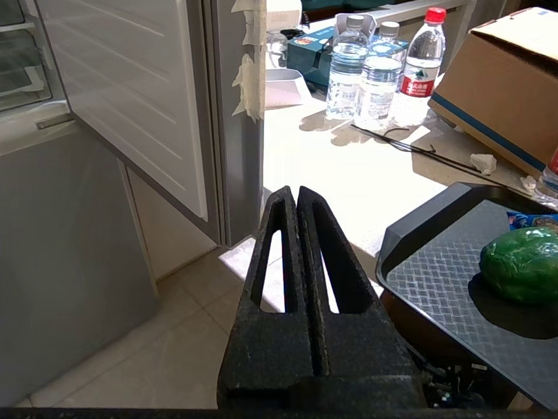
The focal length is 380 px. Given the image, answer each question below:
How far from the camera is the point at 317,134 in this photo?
2.407 feet

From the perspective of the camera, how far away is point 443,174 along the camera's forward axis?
63.4 cm

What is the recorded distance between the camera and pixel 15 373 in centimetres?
105.6

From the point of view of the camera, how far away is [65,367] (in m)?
1.17

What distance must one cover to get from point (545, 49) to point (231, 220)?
526 millimetres

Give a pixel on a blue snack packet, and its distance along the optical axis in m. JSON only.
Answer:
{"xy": [553, 223], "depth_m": 0.493}

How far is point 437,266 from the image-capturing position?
0.47 metres

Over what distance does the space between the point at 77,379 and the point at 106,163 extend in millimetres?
740

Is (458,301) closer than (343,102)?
Yes

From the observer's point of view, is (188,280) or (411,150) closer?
(411,150)

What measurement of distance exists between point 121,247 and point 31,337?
0.35 m

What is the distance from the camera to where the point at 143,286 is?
122.9 cm

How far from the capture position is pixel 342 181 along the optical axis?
2.010 ft

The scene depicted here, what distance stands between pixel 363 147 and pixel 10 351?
3.536 feet

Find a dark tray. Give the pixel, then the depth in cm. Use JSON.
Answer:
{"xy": [430, 280], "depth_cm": 45.5}

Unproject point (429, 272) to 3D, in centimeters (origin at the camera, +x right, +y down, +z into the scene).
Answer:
(18.2, 7.6, 46.4)

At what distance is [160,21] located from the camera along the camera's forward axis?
41.2cm

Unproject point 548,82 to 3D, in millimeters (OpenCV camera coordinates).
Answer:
(386, -182, 551)

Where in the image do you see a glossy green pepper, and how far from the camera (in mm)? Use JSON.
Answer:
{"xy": [530, 265], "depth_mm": 420}
